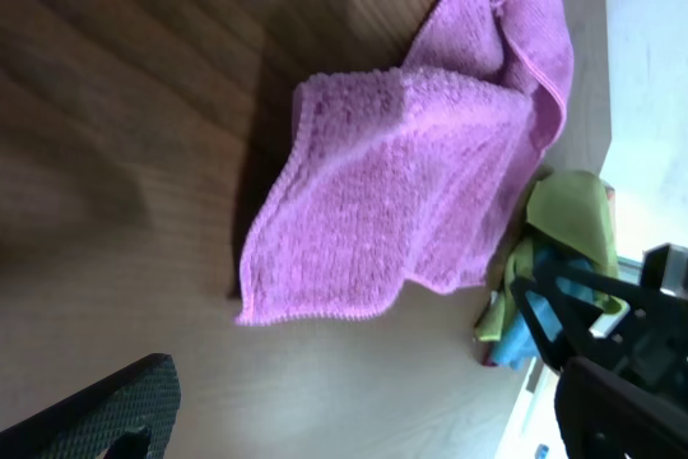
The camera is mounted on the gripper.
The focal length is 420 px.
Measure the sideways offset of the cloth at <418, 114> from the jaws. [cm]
Just about 2.2 cm right.

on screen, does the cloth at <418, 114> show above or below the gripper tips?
In the shot, the cloth at <418, 114> is above the gripper tips.

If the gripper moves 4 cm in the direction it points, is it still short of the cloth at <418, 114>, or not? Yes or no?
Yes.

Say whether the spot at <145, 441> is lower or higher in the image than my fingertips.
In the image, the spot at <145, 441> appears lower than the fingertips.

